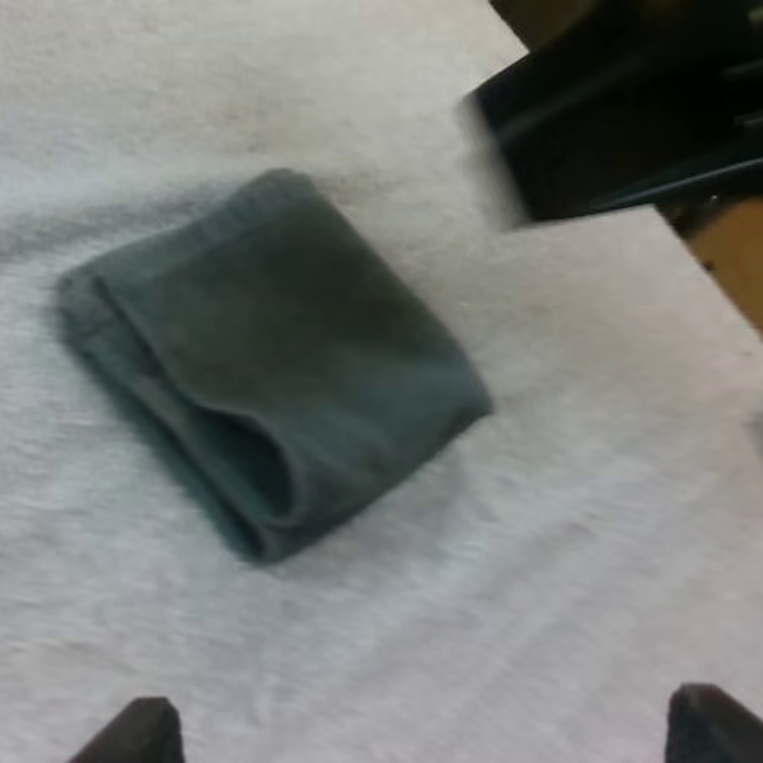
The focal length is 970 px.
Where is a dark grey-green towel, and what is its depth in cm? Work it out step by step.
Location: (299, 380)
Opposite edges: (176, 230), (383, 494)
Size in pixels = sqrt((383 - 176)**2 + (494 - 230)**2) = 335 px
Physical size ~ 14.6 cm
Distance = focal length * physical size / size in pixels = 970 * 14.6 / 335 = 42.3 cm
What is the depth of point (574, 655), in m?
0.42
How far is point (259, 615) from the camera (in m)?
0.36
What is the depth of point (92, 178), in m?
0.41
